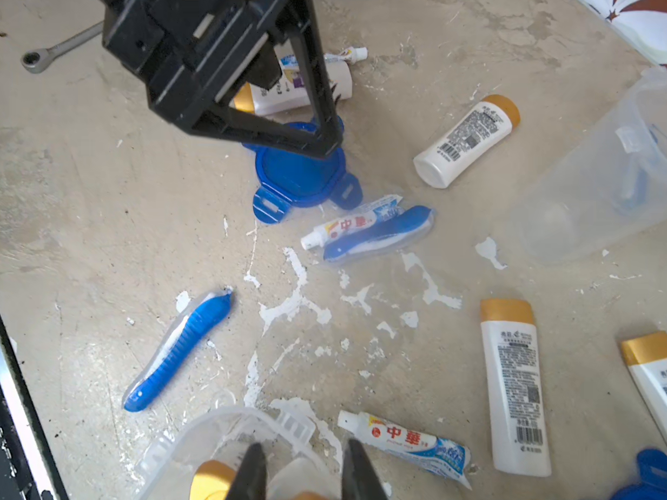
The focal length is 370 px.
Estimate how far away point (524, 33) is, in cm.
42.9
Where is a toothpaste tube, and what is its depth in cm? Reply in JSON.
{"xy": [438, 455], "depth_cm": 26.1}
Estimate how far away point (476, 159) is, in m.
0.349
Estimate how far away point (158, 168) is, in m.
0.345
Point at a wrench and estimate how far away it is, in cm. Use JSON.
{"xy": [38, 59], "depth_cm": 38.0}
